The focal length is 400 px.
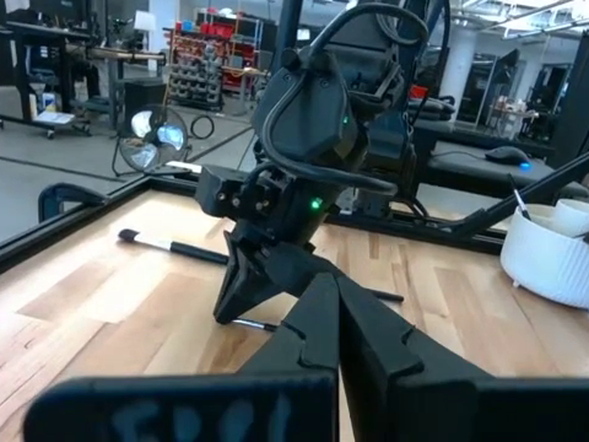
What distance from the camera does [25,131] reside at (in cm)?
371.4

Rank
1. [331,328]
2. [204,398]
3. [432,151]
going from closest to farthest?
[204,398] < [331,328] < [432,151]

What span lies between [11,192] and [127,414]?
3.01 metres

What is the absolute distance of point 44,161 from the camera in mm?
3079

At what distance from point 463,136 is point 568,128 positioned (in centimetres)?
312.4

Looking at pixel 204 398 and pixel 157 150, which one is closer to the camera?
pixel 204 398

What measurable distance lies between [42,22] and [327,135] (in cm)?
442.1

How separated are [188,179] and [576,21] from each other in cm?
422.5

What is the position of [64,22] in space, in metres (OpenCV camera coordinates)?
(-2.101, -1.810, 3.657)

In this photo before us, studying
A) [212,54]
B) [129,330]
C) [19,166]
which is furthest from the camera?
[212,54]

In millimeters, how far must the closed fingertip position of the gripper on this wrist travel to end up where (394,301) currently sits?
349

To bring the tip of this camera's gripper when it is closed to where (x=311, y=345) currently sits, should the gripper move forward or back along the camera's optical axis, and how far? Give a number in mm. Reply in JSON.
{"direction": "back", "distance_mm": 42}

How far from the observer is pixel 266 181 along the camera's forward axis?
12.41 inches

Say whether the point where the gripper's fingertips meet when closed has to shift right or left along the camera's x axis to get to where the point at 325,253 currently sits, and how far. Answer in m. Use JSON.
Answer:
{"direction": "right", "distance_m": 0.028}

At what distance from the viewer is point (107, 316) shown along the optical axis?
34.6cm

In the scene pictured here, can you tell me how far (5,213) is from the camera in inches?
88.05

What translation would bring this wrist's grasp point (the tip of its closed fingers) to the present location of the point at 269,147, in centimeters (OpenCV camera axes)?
(-2.9, -6.8, 15.2)

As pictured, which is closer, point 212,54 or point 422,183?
point 422,183

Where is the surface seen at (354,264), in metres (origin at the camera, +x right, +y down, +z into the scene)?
(0.076, 0.056, 0.505)

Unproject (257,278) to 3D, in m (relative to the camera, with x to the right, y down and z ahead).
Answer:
(-0.032, 0.049, 0.341)

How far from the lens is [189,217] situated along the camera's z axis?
1.845 ft

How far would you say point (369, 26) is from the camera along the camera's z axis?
1.121 feet

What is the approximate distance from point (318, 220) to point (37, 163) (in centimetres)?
333.1

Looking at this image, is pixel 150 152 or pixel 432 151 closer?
pixel 432 151

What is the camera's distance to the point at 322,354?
0.07 metres

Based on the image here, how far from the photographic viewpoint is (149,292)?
38.7cm

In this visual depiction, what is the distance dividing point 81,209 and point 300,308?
501 mm
